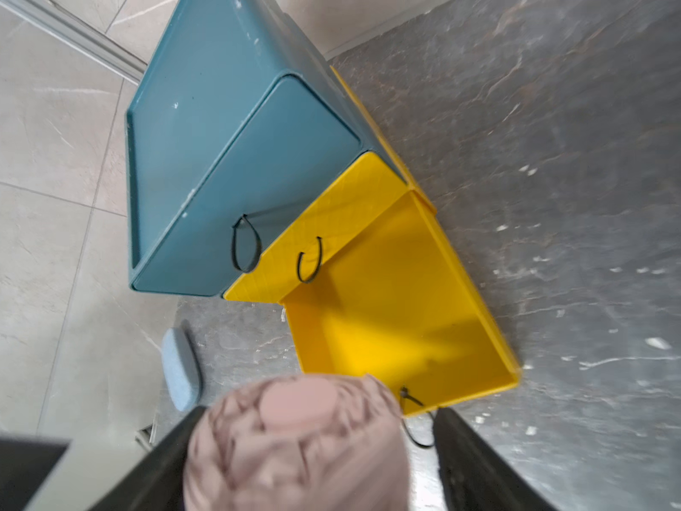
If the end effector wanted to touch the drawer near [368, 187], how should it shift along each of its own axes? Right by 0.031 m / up by 0.033 m / forward by 0.159 m.
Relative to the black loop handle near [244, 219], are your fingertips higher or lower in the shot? Lower.
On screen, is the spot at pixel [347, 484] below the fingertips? Yes.
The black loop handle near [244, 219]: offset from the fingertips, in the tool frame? Left by 0.058 m / up by 0.021 m / forward by 0.123 m.
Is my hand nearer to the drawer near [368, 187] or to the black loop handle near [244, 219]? The black loop handle.
